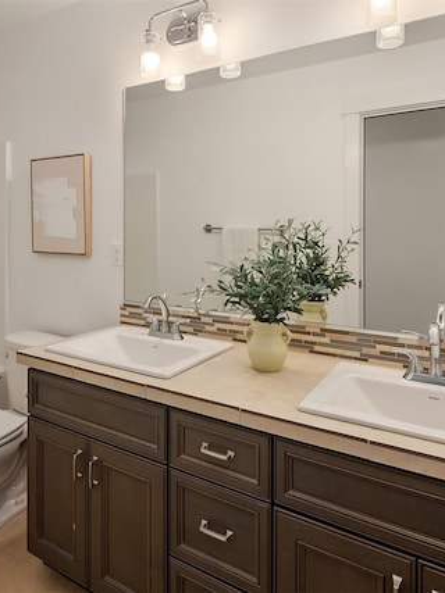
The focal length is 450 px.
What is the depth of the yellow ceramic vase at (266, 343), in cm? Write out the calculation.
Edges: (268, 322), (268, 372)
Real size: about 15.7 cm
Size in the image = 372 - 322 = 50 px
Depth = focal length * real size / size in the image = 450 * 15.7 / 50 = 141.3 cm
